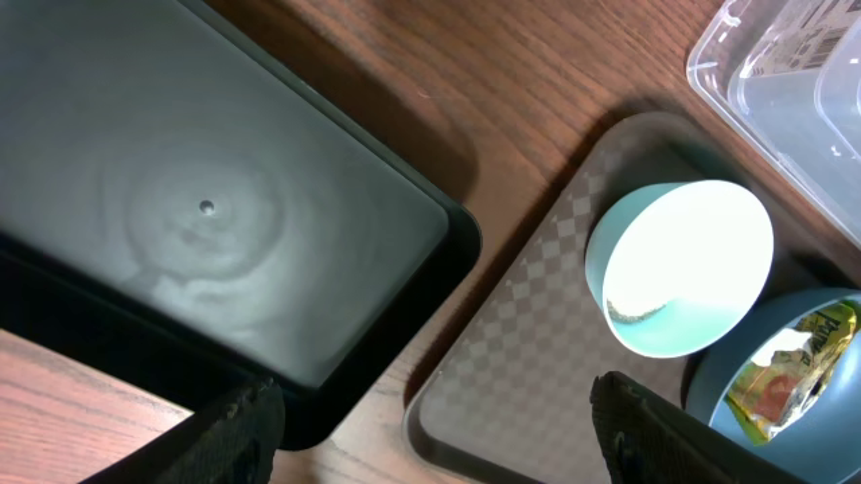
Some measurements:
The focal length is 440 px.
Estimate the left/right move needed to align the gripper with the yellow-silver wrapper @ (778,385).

25.9cm to the right

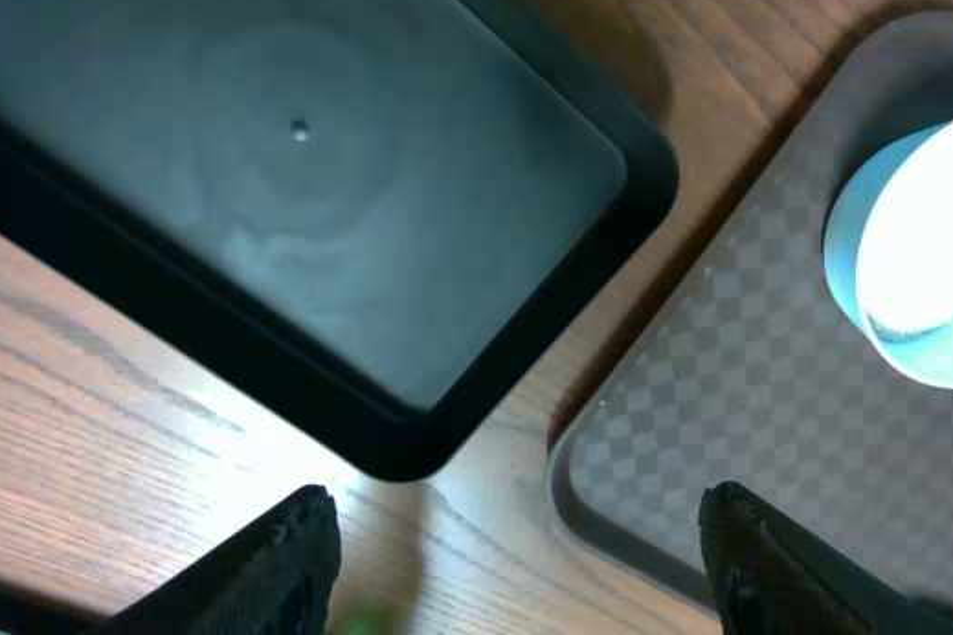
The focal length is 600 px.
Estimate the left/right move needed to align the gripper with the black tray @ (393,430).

5.9cm to the left

